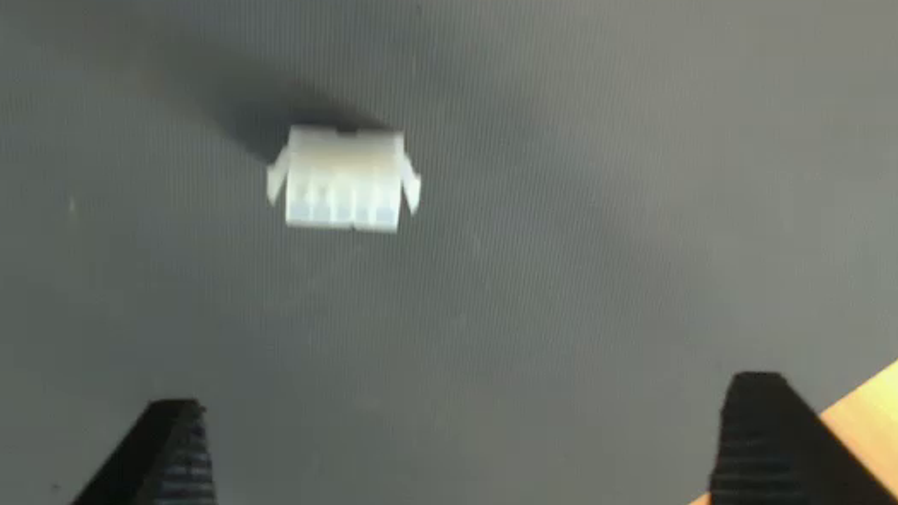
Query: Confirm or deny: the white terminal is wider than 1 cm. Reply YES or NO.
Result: YES.
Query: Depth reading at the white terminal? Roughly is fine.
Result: 20 cm.
